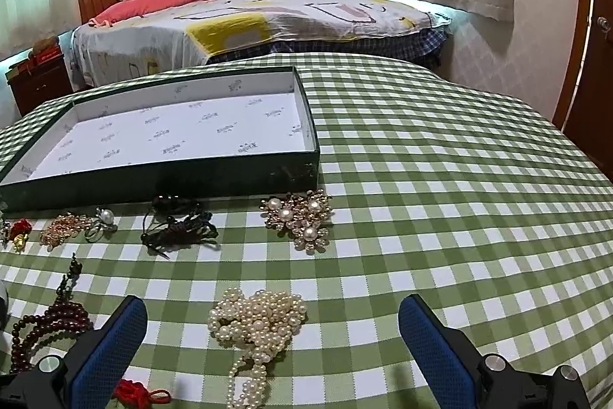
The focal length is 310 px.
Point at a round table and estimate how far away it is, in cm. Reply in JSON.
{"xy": [472, 216], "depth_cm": 20.1}
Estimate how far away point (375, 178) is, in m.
0.24
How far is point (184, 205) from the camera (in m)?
0.22
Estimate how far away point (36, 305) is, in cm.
15.9
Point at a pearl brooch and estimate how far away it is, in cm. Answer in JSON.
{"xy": [300, 216], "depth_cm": 19.7}
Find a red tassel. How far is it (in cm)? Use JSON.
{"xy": [139, 397], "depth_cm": 11.7}
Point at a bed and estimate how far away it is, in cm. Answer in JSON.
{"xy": [253, 21], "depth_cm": 64.8}
